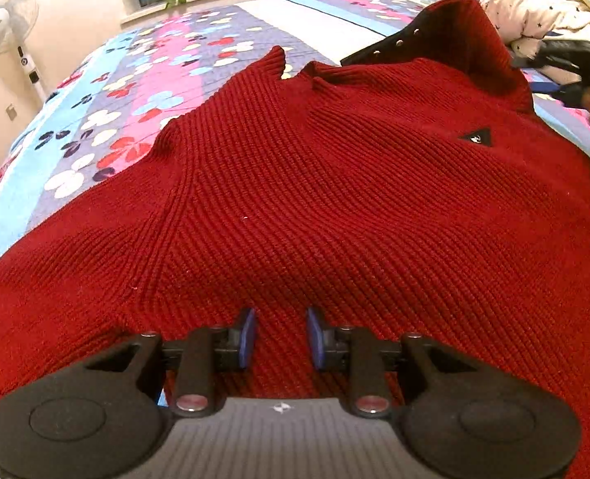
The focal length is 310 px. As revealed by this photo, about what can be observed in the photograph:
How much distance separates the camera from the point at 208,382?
0.068 metres

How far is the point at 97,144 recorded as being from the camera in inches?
12.33

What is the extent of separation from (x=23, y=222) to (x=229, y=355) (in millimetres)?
307

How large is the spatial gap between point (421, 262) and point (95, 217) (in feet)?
0.723

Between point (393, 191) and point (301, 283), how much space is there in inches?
3.84

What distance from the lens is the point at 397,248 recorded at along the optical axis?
0.165m

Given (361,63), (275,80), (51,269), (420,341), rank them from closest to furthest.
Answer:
(420,341) → (51,269) → (275,80) → (361,63)

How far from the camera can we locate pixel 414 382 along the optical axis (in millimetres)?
75

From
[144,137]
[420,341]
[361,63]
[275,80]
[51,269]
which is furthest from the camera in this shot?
[361,63]

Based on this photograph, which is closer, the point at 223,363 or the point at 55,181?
the point at 223,363

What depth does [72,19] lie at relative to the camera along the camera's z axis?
1.002m

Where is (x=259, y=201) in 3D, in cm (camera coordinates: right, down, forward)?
(-2.3, -2.5, 20.1)

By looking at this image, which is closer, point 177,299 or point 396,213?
point 177,299

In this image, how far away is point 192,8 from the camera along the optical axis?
4.287 ft

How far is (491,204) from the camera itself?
0.199 metres

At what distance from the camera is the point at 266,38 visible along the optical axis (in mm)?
539

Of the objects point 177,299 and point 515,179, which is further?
point 515,179

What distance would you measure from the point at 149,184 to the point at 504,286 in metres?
0.261

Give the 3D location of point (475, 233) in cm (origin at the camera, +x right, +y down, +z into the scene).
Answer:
(11.9, -0.4, 17.6)

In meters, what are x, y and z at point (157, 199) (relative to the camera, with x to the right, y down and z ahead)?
(-0.100, -0.029, 0.206)

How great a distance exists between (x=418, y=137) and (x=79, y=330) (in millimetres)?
273

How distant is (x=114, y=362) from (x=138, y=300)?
8.2 cm

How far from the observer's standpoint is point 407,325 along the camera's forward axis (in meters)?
0.144
